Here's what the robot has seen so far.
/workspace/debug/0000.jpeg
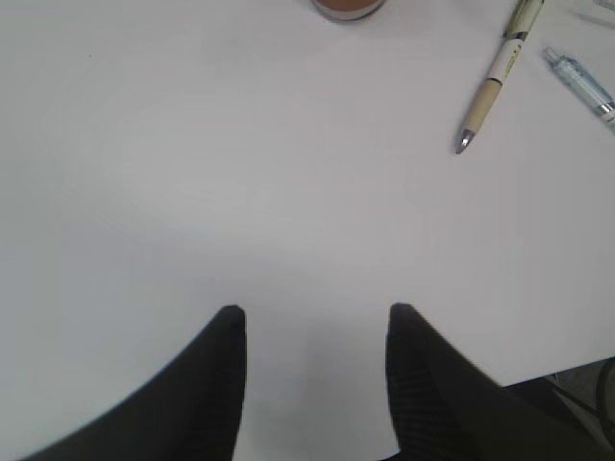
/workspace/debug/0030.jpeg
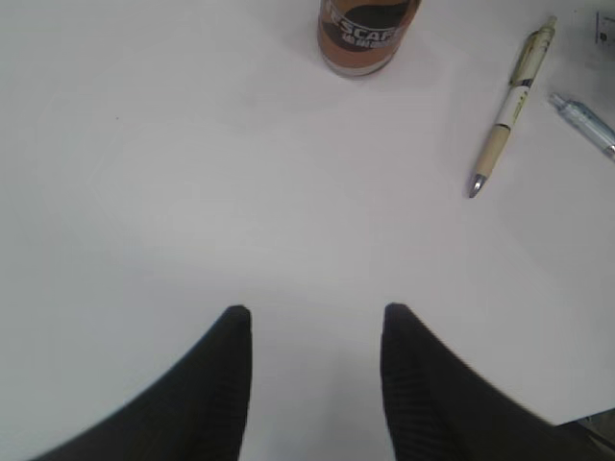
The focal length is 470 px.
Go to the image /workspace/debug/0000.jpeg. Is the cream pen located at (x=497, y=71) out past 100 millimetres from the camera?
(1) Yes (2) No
1
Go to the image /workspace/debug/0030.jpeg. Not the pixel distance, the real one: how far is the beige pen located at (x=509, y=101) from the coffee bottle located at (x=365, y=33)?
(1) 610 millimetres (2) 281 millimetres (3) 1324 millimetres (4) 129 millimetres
4
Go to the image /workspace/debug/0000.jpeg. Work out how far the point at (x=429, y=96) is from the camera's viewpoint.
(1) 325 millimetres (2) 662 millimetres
1
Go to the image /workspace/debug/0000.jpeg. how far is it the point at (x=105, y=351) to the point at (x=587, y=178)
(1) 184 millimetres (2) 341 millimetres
2
